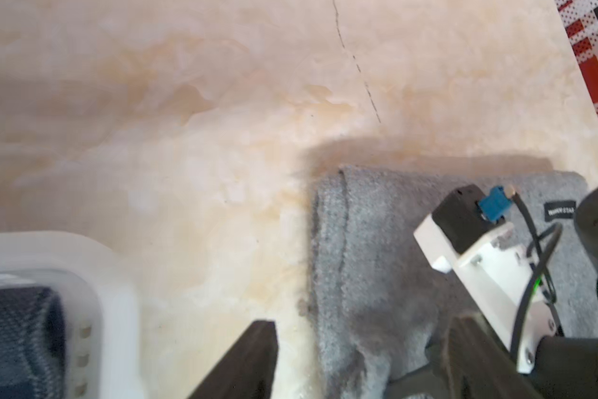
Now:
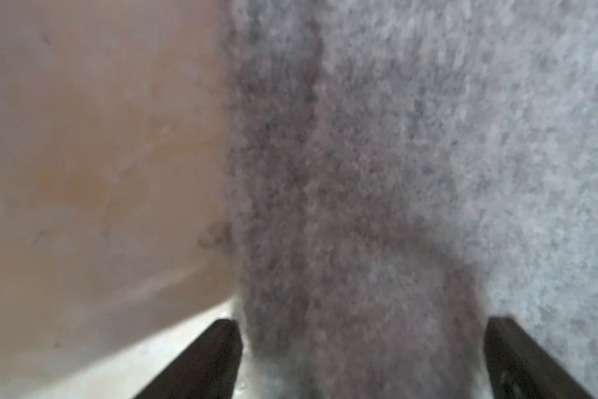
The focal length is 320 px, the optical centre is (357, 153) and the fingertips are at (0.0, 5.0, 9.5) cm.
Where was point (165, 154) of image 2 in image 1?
[288, 277]
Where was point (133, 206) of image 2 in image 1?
[276, 298]
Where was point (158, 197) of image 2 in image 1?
[285, 294]
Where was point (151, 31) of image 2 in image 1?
[287, 234]
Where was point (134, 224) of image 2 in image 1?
[276, 305]
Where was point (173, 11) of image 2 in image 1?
[294, 227]
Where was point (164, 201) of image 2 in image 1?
[287, 295]
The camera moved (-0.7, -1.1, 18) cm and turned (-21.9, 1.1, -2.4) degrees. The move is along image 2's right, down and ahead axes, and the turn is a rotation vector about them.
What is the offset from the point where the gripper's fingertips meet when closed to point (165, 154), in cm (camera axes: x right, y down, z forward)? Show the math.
Match in image 1: (288, 277)
Lens distortion: small
With the camera's turn undone = (288, 277) rotated by (21.9, -1.1, 2.4) degrees = (284, 146)
Parallax in x = 284 - 165 = 119 px
Pixels from centre = 284 - 357 = -73 px
Depth = (focal length * move right - pixels from centre * move ahead) / parallax = (320 * (-0.7) - (-73) * 18) / 119 = (-224 - (-1314)) / 119 = 1090 / 119 = 9.2 cm
Right of the camera = (x - centre x) * depth / focal length = (165 - 357) * 9.2 / 320 = -5.5 cm
Down from the camera = (y - centre y) * depth / focal length = (154 - 153) * 9.2 / 320 = 0.0 cm
From the fingertips = (right, down, depth) - fingertips = (-5.5, 0.0, 9.2) - (0.0, 5.0, 9.5) = (-5.5, -5.0, -0.3) cm
Would the fingertips close on that exact spot? no
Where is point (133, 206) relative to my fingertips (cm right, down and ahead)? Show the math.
Match in image 1: (276, 298)
Lens distortion: small
With the camera's turn undone = (276, 298) rotated by (21.9, -1.1, 2.4) degrees = (274, 164)
Parallax in x = 274 - 133 = 141 px
Pixels from centre = 274 - 357 = -83 px
Depth = (focal length * move right - pixels from centre * move ahead) / parallax = (320 * (-0.7) - (-83) * 18) / 141 = (-224 - (-1494)) / 141 = 1270 / 141 = 9.0 cm
Right of the camera = (x - centre x) * depth / focal length = (133 - 357) * 9.0 / 320 = -6.3 cm
Down from the camera = (y - centre y) * depth / focal length = (206 - 153) * 9.0 / 320 = 1.5 cm
From the fingertips = (right, down, depth) - fingertips = (-6.3, 1.5, 9.0) - (0.0, 5.0, 9.5) = (-6.3, -3.5, -0.5) cm
Would the fingertips close on that exact spot? no
